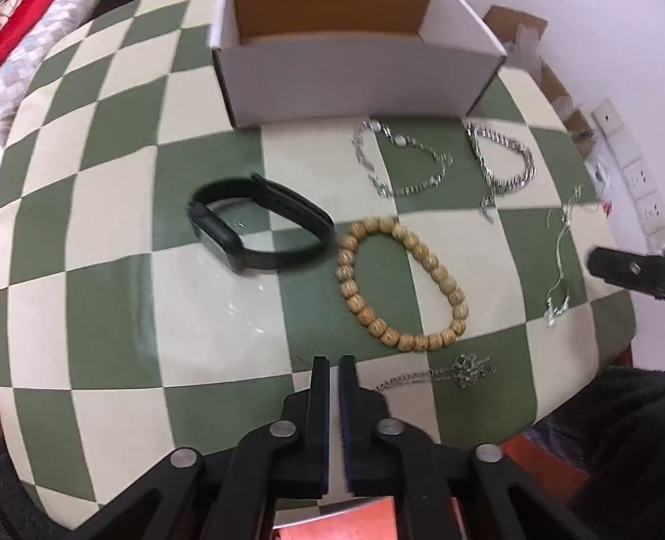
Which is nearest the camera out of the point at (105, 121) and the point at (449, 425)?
The point at (449, 425) sits closer.
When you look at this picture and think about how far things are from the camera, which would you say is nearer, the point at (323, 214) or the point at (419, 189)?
The point at (323, 214) is nearer.
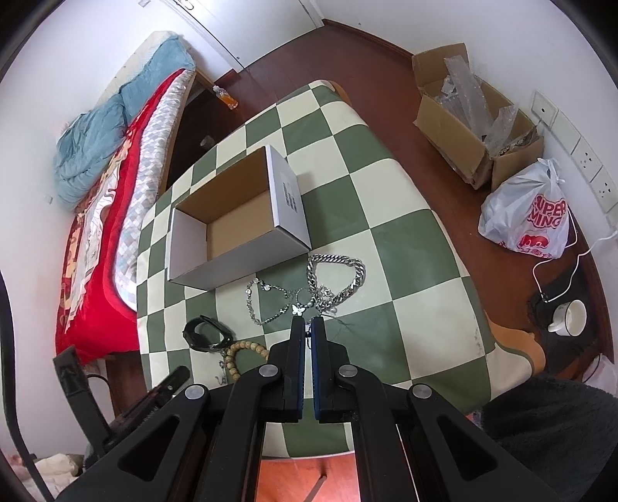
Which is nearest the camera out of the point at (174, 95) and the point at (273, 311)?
The point at (273, 311) sits closer.
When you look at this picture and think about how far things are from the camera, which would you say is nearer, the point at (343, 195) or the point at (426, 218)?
The point at (426, 218) is nearer.
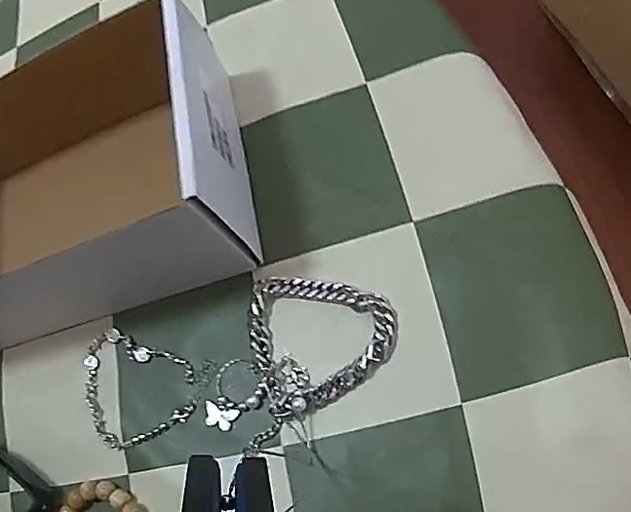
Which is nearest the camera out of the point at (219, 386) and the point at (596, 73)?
The point at (219, 386) sits closer.
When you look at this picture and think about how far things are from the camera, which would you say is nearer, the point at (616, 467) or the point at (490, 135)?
The point at (616, 467) is nearer.
